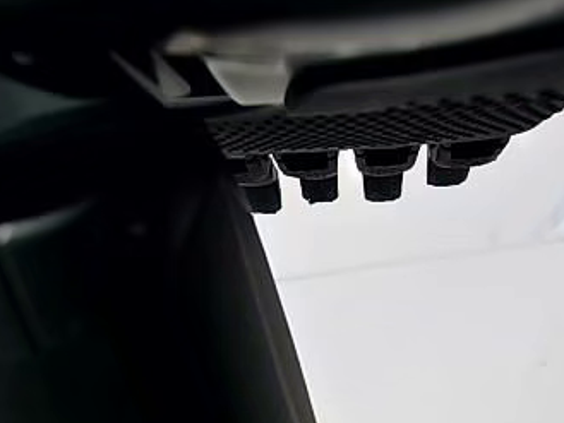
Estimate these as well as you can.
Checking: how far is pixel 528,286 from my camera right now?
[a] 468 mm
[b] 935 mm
[a]
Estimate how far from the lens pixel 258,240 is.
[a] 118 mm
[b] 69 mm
[b]
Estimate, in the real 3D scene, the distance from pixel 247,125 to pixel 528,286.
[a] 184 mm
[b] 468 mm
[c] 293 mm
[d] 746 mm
[b]
